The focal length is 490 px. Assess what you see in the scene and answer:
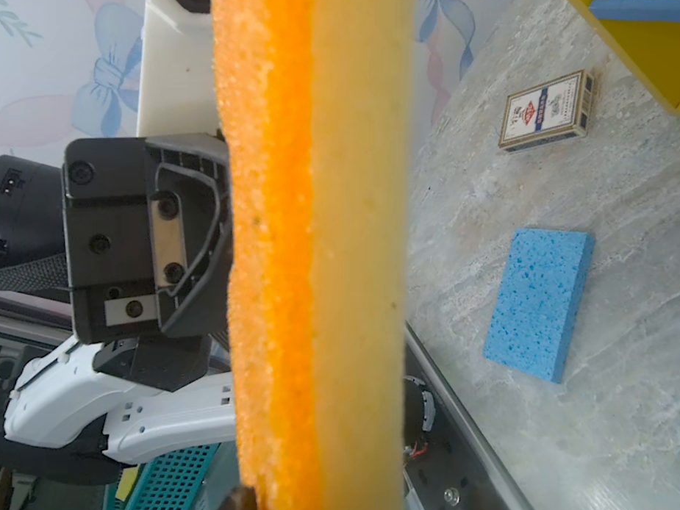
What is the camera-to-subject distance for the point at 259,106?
0.068 m

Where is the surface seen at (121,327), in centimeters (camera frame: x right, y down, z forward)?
(-7.9, 2.4, 18.6)

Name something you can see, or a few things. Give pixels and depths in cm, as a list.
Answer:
- small printed cardboard box (548, 109): 47.1 cm
- teal perforated basket (156, 500): 80.2 cm

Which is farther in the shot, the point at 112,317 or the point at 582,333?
the point at 582,333

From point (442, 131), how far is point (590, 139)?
217 mm

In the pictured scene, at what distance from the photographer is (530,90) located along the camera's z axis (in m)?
0.499

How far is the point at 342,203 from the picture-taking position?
7.0 cm

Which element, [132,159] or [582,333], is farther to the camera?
[582,333]

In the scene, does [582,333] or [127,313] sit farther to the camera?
[582,333]

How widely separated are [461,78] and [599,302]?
40.3 centimetres

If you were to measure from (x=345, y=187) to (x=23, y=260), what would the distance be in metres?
0.224

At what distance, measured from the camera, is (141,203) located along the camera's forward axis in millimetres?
183

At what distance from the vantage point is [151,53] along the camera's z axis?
7.51 inches

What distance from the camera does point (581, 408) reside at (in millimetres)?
379

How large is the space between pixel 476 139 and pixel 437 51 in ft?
0.522

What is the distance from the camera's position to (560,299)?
40.7 centimetres

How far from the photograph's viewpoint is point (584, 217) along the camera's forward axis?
0.426 metres

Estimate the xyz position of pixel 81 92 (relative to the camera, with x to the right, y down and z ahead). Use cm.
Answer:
(-28.3, -16.9, 55.1)
